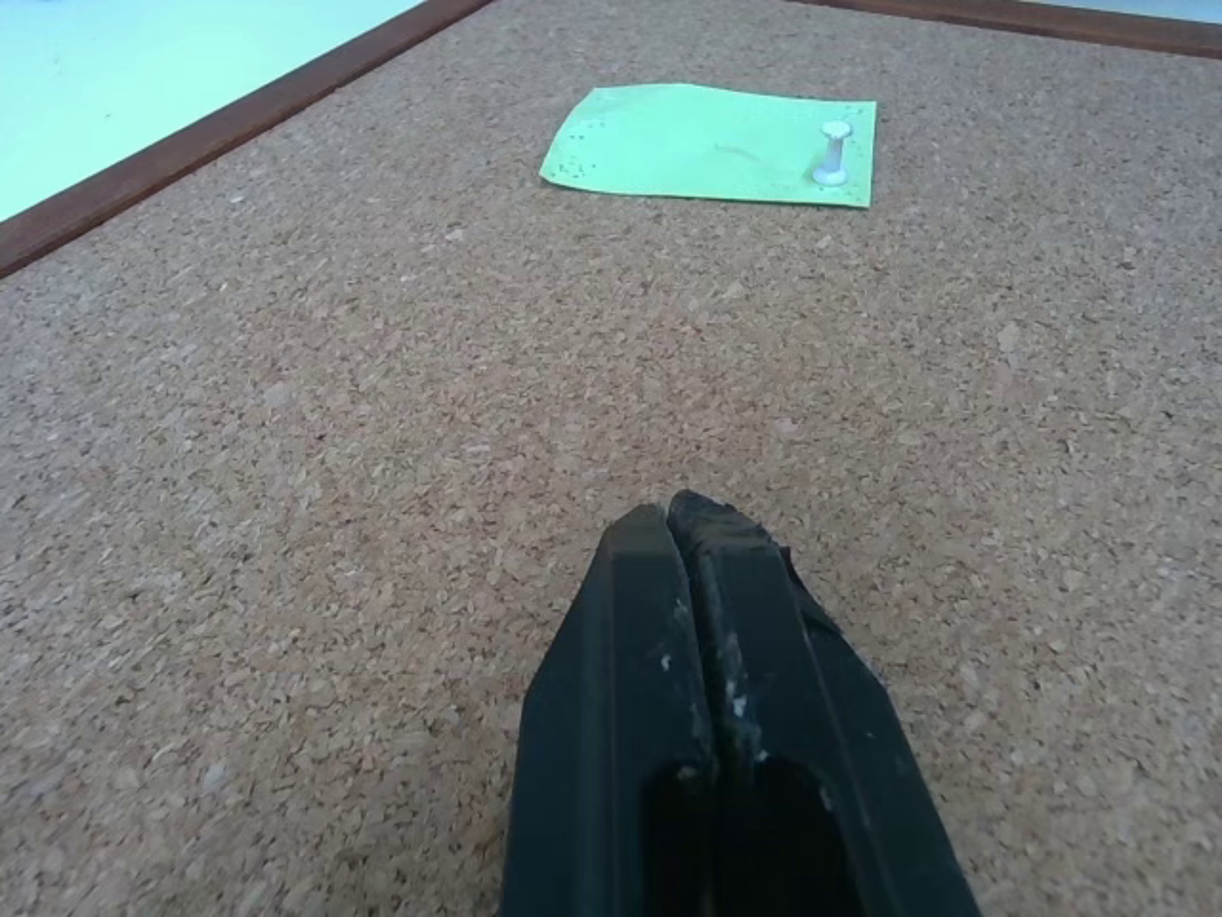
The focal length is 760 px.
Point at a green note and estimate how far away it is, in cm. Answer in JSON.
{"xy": [663, 138], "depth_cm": 18.3}
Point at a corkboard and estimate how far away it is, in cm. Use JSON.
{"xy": [337, 402], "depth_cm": 13.1}
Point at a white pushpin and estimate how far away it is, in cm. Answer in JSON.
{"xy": [829, 172], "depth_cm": 16.8}
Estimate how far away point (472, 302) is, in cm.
14.7
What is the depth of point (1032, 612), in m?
0.100
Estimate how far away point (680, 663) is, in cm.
6.6
